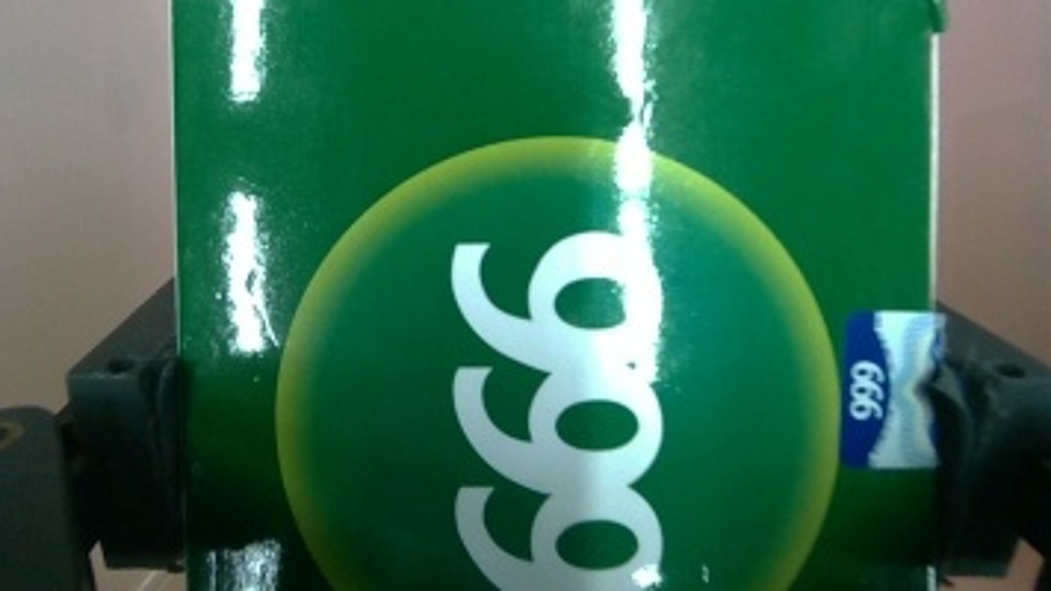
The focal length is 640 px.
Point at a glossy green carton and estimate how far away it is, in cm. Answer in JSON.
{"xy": [556, 190], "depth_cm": 6.5}
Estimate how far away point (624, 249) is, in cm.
6.5
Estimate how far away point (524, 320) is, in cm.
6.6
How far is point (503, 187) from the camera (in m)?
0.065
